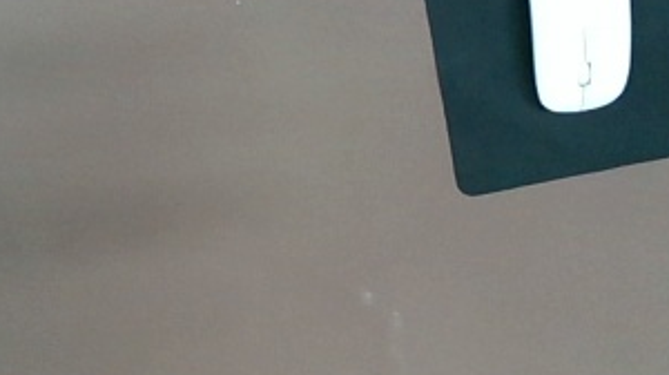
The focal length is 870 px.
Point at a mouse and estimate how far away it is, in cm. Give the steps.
Location: (580, 18)
Edge pixels: (529, 21), (629, 15)
Size in the image = √((629 − 529)² + (21 − 15)²) = 100 px
Actual size ≈ 6.0 cm
Depth = focal length × actual size / size in the image = 870 × 6.0 / 100 = 52.2 cm
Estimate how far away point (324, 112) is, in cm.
54.5
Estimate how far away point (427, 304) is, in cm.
57.9
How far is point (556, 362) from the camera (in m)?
0.590
